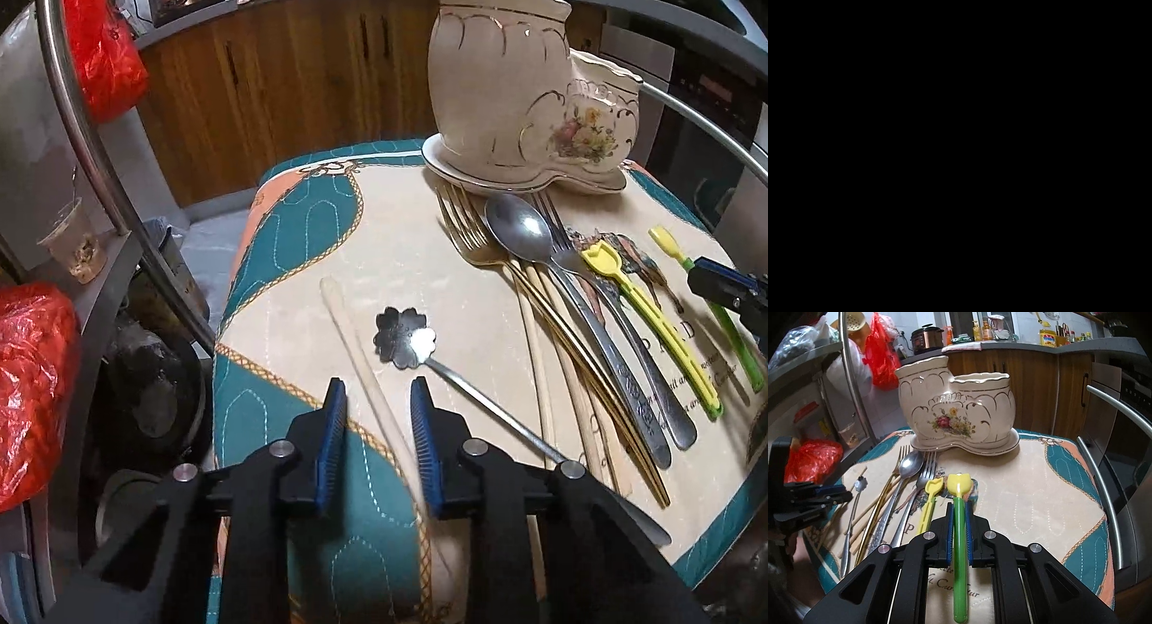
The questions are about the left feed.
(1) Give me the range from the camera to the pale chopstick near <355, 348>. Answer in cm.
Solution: 14.3
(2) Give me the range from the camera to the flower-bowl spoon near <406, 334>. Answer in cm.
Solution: 14.6
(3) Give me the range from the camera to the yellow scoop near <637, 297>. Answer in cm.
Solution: 15.1
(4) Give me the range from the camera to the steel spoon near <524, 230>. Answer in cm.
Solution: 16.4
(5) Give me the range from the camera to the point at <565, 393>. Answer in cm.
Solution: 12.4
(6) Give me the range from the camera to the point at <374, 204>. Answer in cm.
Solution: 20.7
